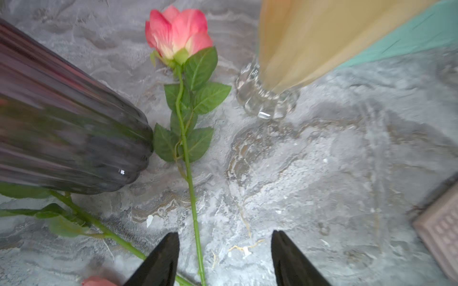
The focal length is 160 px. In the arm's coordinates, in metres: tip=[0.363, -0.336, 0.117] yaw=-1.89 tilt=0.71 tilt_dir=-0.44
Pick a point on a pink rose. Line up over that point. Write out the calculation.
Pink rose: pixel (177, 34)
Where the gripper would land: (216, 211)
Gap right in the image ≈ -0.046 m
Gap up in the image ≈ 0.178 m
Image right, in the arm's axes = (cos(yaw), sin(yaw)) = (cos(-1.89), sin(-1.89)) = (-0.314, -0.949)
Image up, in the arm's axes = (-sin(yaw), cos(yaw)) = (0.949, -0.314)
Move = gap right × image right + gap up × image up = -0.046 × (-0.314, -0.949) + 0.178 × (0.949, -0.314) = (0.183, -0.012) m
Target = tip + move = (0.363, -0.336) + (0.183, -0.012) = (0.546, -0.348) m
Distance to move = √(0.183² + (-0.012)²) = 0.183 m
Lined up before the move (within 0.02 m)? 0.183 ≥ 0.02, so no
